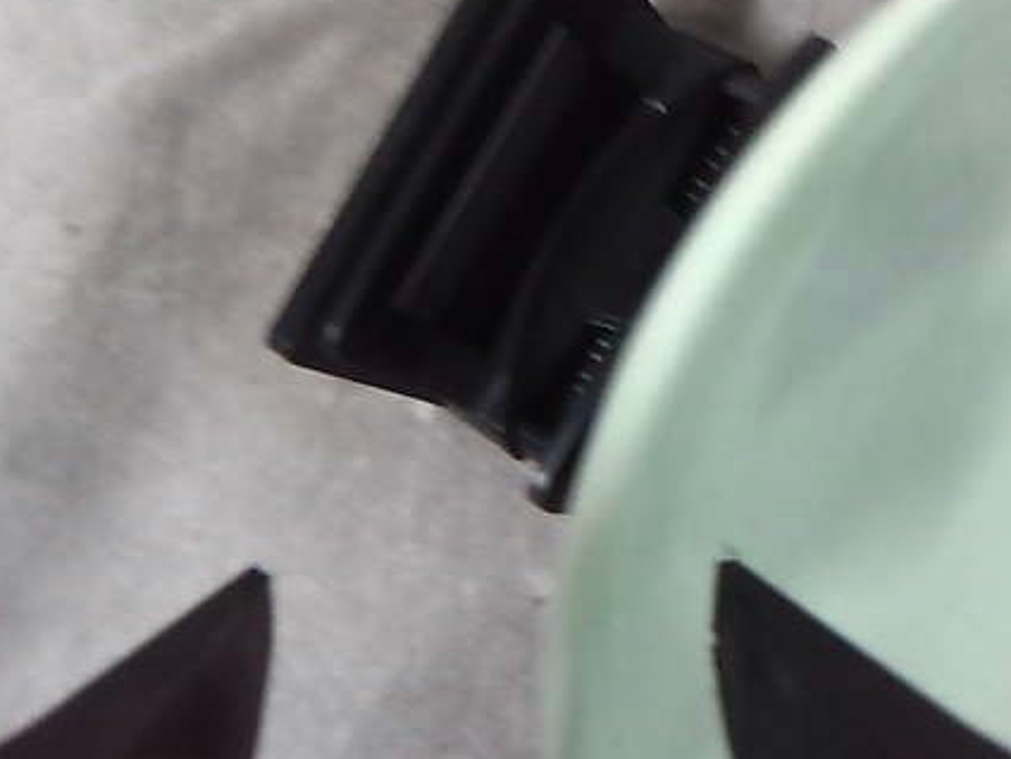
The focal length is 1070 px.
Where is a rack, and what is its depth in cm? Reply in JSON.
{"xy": [492, 230], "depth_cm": 26.0}
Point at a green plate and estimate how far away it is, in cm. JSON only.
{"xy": [945, 373], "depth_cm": 15.7}
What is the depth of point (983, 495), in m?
0.170
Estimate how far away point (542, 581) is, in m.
0.290
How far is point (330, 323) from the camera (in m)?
0.240
